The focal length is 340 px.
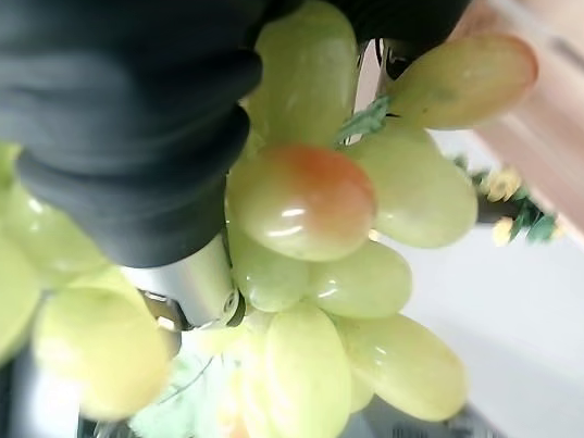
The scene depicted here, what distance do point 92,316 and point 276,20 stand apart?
9.0cm

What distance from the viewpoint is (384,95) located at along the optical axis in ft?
0.326

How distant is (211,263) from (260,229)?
0.046 ft

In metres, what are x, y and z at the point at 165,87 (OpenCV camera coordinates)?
(-0.018, -0.018, 0.048)

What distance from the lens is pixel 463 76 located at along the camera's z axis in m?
0.086

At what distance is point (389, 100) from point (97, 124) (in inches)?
3.06

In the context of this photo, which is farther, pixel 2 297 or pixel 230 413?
pixel 230 413

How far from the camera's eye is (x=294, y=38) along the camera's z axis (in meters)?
0.079

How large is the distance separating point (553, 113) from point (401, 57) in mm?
521

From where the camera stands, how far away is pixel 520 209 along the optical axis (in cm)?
47.3

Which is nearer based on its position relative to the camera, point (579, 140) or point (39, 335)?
point (39, 335)

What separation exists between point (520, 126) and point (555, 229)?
0.475ft

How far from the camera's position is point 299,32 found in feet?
0.258

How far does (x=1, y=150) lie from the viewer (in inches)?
3.47

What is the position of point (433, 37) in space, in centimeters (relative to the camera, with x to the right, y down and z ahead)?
(3.6, -4.6, 9.0)

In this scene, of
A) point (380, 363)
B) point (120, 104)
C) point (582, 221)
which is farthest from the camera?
point (582, 221)

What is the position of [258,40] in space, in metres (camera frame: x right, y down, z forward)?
(-0.008, -0.042, 0.081)

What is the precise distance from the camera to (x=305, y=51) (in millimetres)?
80

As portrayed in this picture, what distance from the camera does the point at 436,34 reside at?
0.090m

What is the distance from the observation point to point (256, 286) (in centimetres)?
9.2

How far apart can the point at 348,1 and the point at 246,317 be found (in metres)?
0.094

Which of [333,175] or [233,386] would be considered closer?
[333,175]

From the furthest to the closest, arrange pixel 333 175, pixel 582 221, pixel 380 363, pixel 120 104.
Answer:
pixel 582 221 → pixel 380 363 → pixel 333 175 → pixel 120 104
